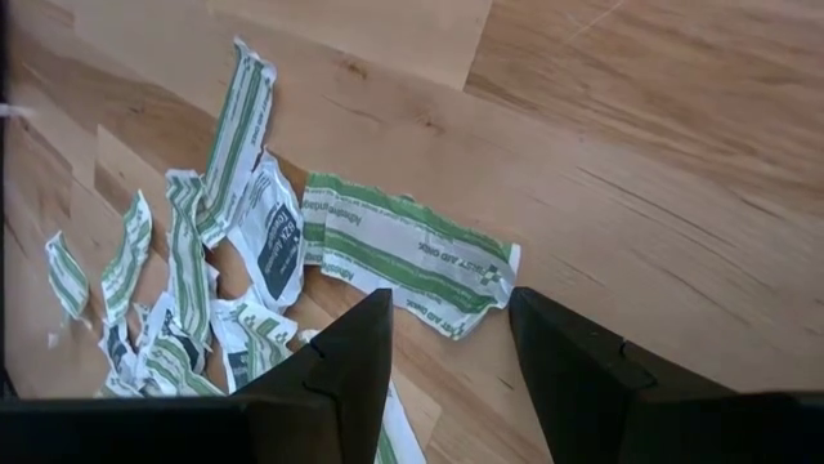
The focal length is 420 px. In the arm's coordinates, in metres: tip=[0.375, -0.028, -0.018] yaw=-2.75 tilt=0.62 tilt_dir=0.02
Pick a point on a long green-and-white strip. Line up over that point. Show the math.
Long green-and-white strip: at (412, 258)
Spot straight below the gripper: (462, 301)
Error right in the image ≈ -0.016 m
Error up in the image ≈ 0.010 m
Image right, in the arm's axes = (cos(yaw), sin(yaw)) = (cos(-2.75), sin(-2.75)) = (-0.924, -0.382)
Image up, in the arm's axes = (-sin(yaw), cos(yaw)) = (0.382, -0.924)
Move = error right × image right + error up × image up = -0.016 × (-0.924, -0.382) + 0.010 × (0.382, -0.924) = (0.019, -0.003) m
Target = tip + move = (0.375, -0.028) + (0.019, -0.003) = (0.394, -0.031) m
Distance to move = √(0.019² + (-0.003)²) = 0.019 m
Lined up before the move (within 0.02 m)? 0.019 < 0.02, so yes
